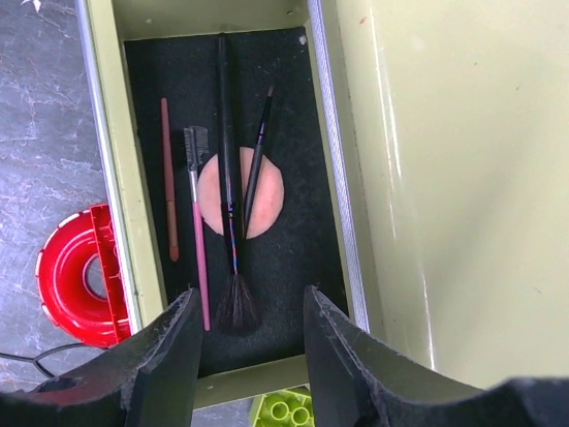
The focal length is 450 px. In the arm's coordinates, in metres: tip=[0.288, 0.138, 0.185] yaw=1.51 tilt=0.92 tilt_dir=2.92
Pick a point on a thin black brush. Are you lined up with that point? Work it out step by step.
Thin black brush: pixel (235, 310)
Where the gripper would land if it went straight down: (208, 277)
Gap right in the picture ≈ 0.019 m
Gap up in the picture ≈ -0.022 m
Picture right, in the arm's axes = (cos(yaw), sin(yaw)) = (cos(1.51), sin(1.51)) = (0.061, 0.998)
Picture up, in the arm's axes = (-sin(yaw), cos(yaw)) = (-0.998, 0.061)
Move = gap right × picture right + gap up × picture up = 0.019 × (0.061, 0.998) + (-0.022) × (-0.998, 0.061) = (0.023, 0.018) m
New position = tip + move = (0.288, 0.138) + (0.023, 0.018) = (0.311, 0.156) m
Length of the move = √(0.023² + 0.018²) = 0.029 m
Lined up (within 0.02 m)? 0.029 ≥ 0.02, so no
